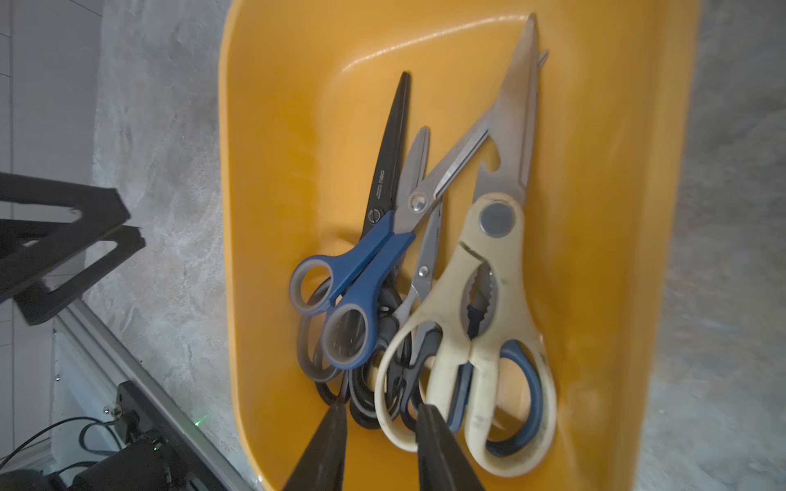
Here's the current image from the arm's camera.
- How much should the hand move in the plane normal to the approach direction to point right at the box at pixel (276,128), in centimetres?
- The alignment correction needed for the box at pixel (276,128) in the gripper frame is 6.1 centimetres to the left and 7.8 centimetres up.
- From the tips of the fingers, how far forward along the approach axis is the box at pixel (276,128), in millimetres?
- Ignoring sideways offset, the box at pixel (276,128) is ahead of the fingertips along the approach axis by 104 millimetres.
